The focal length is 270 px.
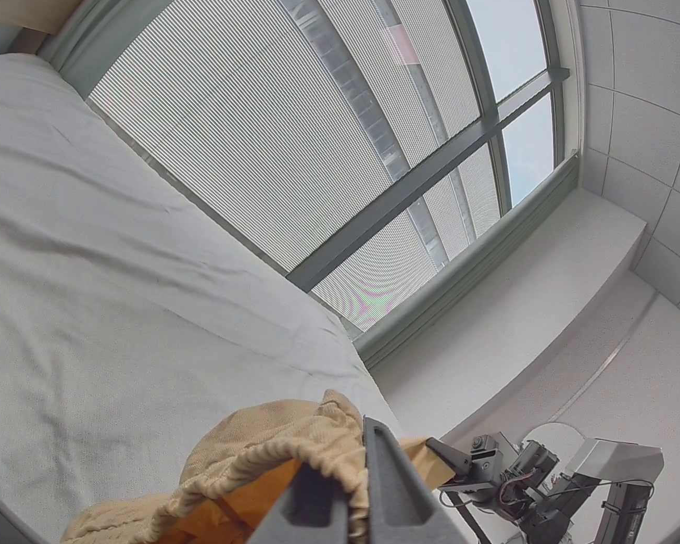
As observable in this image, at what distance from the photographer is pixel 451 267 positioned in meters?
1.911

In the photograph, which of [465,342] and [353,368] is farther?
[465,342]

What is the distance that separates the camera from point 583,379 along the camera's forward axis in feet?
6.076

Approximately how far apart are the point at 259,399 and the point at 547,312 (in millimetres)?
2166

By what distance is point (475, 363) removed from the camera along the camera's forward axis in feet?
6.099

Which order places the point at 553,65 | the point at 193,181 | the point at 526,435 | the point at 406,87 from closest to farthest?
the point at 193,181, the point at 406,87, the point at 553,65, the point at 526,435

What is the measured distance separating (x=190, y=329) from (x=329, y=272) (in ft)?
3.549

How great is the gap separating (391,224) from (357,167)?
396mm

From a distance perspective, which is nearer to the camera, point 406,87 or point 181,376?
point 181,376

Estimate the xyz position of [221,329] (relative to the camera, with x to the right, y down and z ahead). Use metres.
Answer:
(-0.277, 0.132, 0.595)

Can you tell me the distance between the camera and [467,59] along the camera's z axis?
48.65 inches

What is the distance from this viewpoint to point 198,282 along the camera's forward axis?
648mm

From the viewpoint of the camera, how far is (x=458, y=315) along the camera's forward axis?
2129 millimetres

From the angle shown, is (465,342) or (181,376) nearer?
(181,376)

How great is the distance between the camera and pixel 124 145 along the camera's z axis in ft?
2.457

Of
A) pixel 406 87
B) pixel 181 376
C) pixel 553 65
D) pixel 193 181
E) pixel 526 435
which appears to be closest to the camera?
pixel 181 376

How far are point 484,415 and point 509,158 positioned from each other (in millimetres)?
2163

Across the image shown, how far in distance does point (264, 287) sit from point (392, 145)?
40.53 inches

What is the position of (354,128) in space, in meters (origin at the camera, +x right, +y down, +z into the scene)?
(0.067, -0.719, 1.268)

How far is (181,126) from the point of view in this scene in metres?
0.936

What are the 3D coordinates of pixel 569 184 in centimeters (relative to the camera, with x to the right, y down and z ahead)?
(218.8, -86.4, 202.8)

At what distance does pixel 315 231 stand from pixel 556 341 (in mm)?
1984

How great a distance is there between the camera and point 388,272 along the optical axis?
181.5 centimetres
